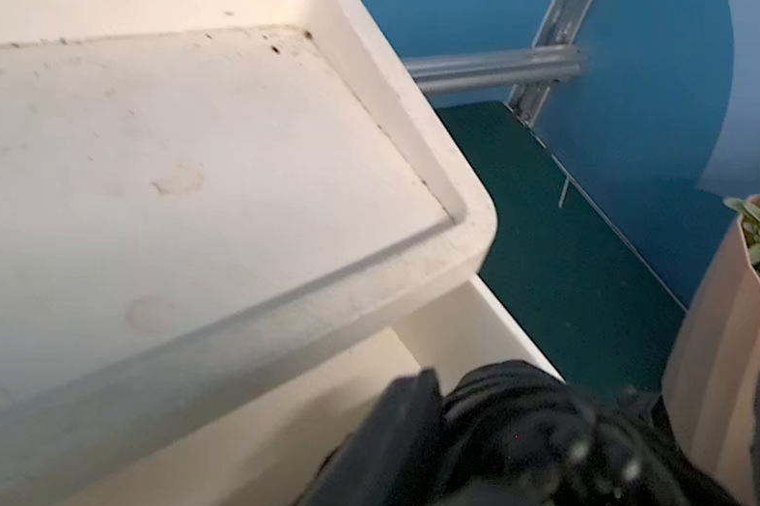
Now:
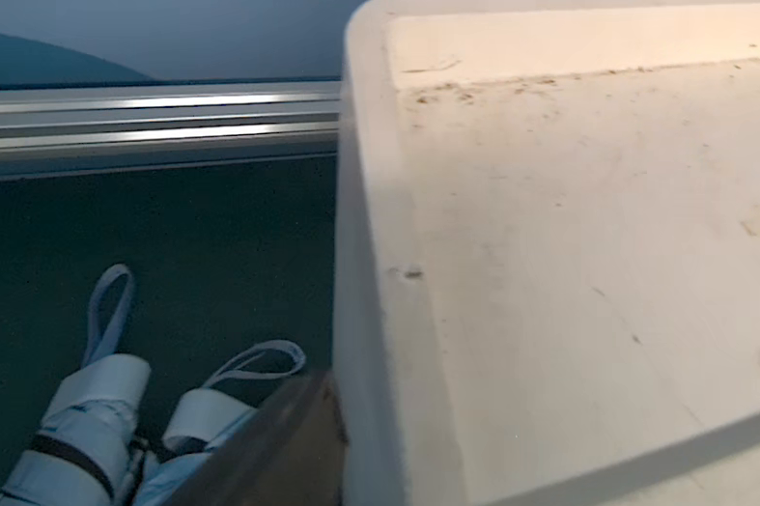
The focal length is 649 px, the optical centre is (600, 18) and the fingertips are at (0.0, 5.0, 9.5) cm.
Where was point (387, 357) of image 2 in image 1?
out of view
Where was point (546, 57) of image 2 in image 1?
out of view
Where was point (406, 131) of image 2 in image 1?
out of view
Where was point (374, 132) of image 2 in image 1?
out of view
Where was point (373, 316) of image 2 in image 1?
out of view
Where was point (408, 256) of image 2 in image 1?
out of view
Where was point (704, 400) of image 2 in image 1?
[24, 370]
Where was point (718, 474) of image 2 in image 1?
out of view
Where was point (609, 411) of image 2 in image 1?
out of view
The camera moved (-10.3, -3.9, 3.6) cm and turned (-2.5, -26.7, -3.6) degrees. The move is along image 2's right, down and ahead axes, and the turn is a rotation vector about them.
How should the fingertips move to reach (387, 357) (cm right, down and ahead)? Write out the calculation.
Match in image 1: out of view, so can't triangulate
Estimated depth ~ 18.1 cm
Right of the camera ~ -5.9 cm
Down from the camera ~ 8.8 cm
From the fingertips = (right, down, depth) - fingertips = (-5.9, 8.8, 18.1) - (0.0, 5.0, 9.5) = (-5.9, 3.8, 8.6) cm
Between the fingers? no
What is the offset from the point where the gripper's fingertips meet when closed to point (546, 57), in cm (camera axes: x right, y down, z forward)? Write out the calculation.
Match in image 1: out of view, so can't triangulate
Estimated depth ~ 29.2 cm
Right of the camera ~ -2.4 cm
Down from the camera ~ 1.6 cm
From the fingertips = (right, down, depth) - fingertips = (-2.4, 1.6, 29.2) - (0.0, 5.0, 9.5) = (-2.4, -3.4, 19.7) cm
Between the fingers? no
